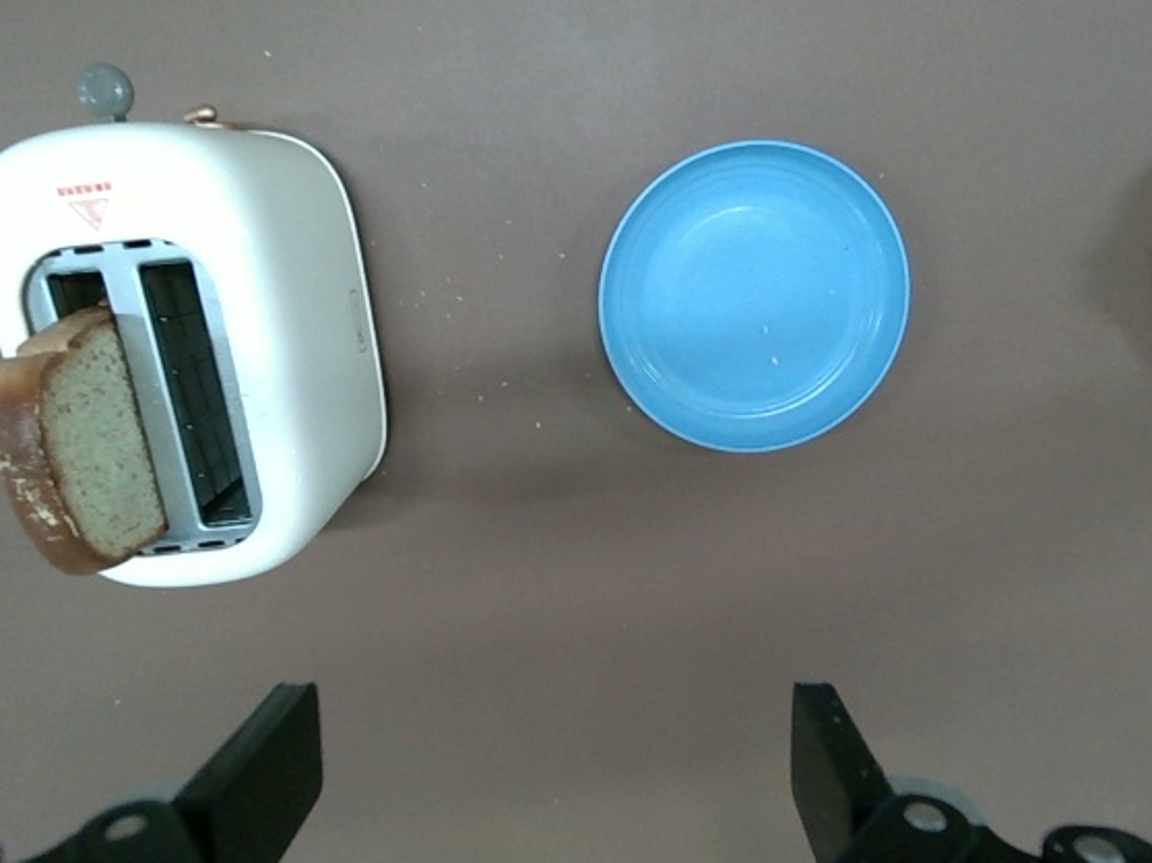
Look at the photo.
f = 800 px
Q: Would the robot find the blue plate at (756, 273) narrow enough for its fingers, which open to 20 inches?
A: Yes.
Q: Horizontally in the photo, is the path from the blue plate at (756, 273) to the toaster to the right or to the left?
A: left
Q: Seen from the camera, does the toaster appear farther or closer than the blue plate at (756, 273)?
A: closer
